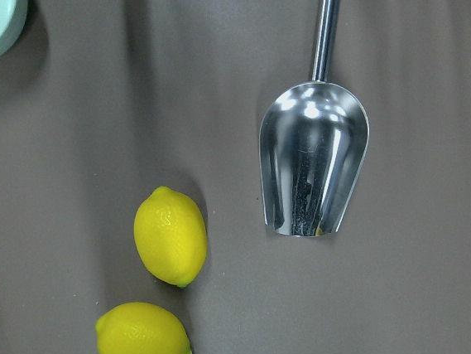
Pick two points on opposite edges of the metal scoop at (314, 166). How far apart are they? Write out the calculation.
True size ≈ 19.0 cm
Edge pixels: (314, 41), (314, 236)
Size in pixels = 236 − 41 = 195 px
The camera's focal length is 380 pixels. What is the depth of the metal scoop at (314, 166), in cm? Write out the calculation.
Distance = focal length × true size ÷ size in pixels = 380 × 19.0 ÷ 195 = 37.0 cm
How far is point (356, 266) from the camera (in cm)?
38.8
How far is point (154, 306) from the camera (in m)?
0.369
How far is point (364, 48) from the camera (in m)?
0.372
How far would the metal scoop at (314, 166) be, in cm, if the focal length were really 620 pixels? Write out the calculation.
Distance = focal length × true size ÷ size in pixels = 620 × 19.0 ÷ 195 = 60.4 cm
